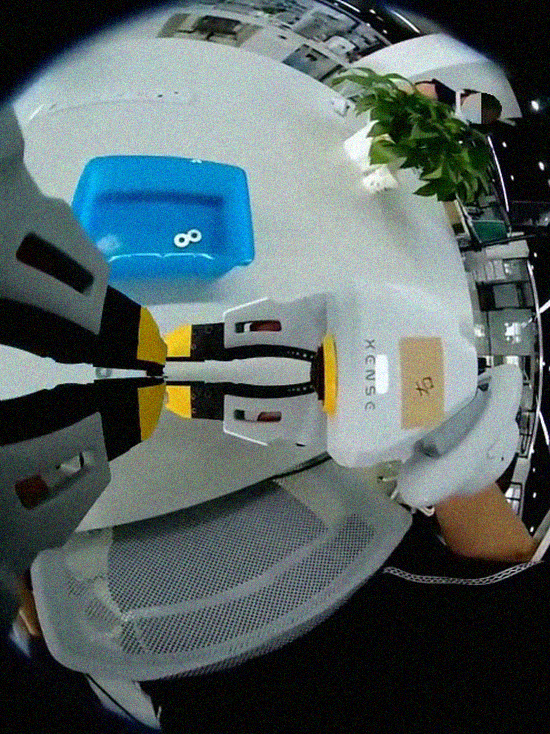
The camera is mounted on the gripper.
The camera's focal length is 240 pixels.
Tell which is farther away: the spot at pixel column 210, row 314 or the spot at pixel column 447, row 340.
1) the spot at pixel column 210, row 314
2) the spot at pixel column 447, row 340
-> 1) the spot at pixel column 210, row 314
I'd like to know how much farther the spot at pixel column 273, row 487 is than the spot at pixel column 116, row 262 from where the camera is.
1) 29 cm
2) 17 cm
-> 2) 17 cm
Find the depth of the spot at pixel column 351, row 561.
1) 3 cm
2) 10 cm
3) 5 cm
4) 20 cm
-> 4) 20 cm
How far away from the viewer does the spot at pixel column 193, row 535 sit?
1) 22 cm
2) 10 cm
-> 1) 22 cm
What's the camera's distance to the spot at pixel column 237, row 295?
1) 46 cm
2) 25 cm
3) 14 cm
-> 2) 25 cm
